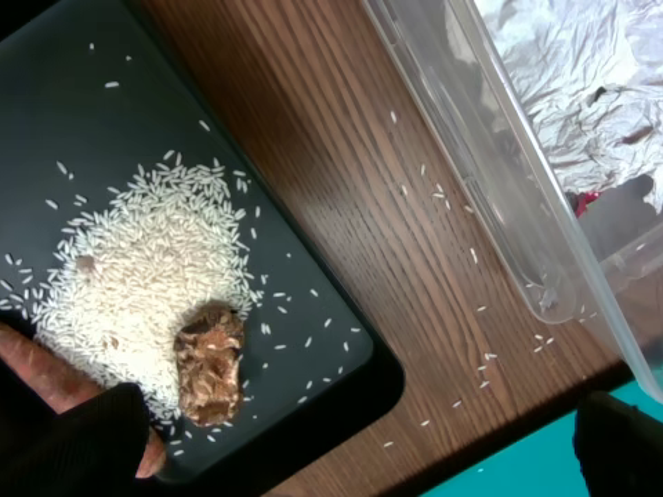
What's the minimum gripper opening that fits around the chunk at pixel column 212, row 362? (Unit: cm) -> About 3.4 centimeters.
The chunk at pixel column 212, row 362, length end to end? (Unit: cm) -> It's about 7.1 centimeters long.
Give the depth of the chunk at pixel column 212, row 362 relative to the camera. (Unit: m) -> The depth is 0.250 meters.
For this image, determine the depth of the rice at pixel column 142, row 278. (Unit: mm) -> 244 millimeters from the camera.
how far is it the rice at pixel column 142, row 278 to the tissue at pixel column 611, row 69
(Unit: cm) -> Straight line: 26.7 centimeters.
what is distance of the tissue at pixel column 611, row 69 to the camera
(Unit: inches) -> It's roughly 8.7 inches from the lens.
